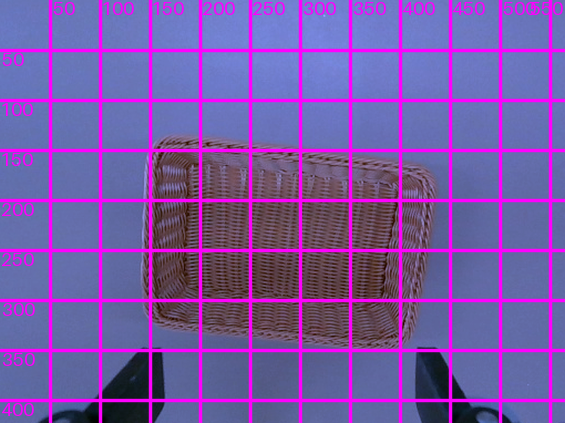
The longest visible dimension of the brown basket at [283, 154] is 34 centimetres.
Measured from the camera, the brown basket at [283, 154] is 50 centimetres away.
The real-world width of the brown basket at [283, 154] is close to 24 centimetres.
